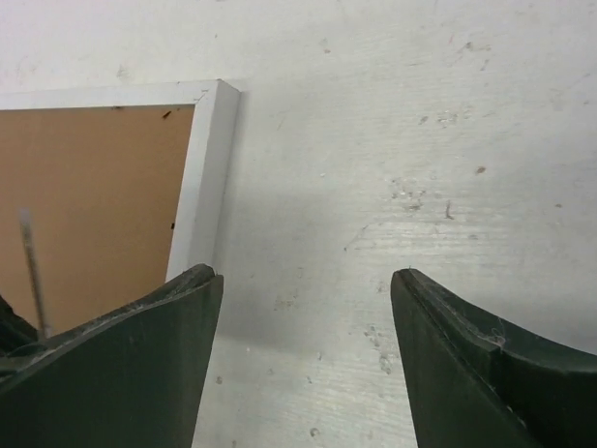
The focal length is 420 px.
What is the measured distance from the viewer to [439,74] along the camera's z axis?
24.6 cm

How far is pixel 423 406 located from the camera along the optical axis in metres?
0.11

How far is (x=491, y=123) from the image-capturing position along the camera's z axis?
0.23 meters

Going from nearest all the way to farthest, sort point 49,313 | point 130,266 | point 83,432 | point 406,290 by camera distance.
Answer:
point 83,432, point 406,290, point 130,266, point 49,313

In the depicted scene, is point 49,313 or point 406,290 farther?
point 49,313

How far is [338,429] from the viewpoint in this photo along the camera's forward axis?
0.823 feet

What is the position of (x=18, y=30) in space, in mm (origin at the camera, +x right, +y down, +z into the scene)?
(-320, -222, 485)

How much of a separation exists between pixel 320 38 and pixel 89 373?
0.28 metres

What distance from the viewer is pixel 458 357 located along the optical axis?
0.08m

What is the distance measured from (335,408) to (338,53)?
0.23 meters

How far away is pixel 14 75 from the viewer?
0.48 metres

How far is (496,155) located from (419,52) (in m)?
0.08

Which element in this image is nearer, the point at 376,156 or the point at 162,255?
the point at 376,156

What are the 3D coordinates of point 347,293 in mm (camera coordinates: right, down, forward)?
(31, 43, 258)

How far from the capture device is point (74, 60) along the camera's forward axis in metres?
0.42

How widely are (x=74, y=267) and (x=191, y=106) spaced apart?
6.73 inches

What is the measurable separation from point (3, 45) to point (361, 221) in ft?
1.63

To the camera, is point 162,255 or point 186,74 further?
point 186,74

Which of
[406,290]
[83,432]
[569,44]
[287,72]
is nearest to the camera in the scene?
[83,432]

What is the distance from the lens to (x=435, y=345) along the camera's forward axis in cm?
9.8

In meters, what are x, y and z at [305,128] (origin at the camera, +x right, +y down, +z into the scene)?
(0.005, -0.065, 0.286)

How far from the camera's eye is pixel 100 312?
336mm

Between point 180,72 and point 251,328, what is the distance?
0.712 ft
